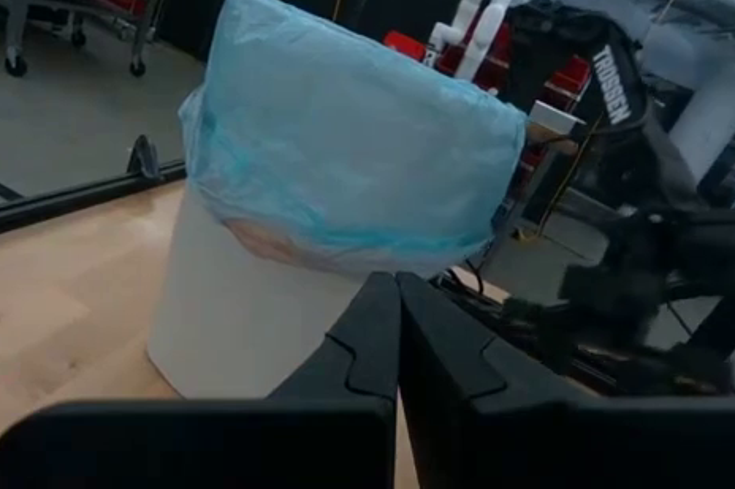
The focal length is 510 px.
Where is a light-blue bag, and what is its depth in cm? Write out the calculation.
Pixel: (352, 149)
Opposite edges: (295, 262), (388, 49)
Apparent size = √((388 − 295)² + (262 − 49)²) = 232 px
Real size ≈ 12.9 cm
Depth = focal length × real size / apparent size = 510 × 12.9 / 232 = 28.4 cm
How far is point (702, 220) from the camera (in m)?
0.419
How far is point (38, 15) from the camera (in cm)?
376.5
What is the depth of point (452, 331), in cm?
7.8
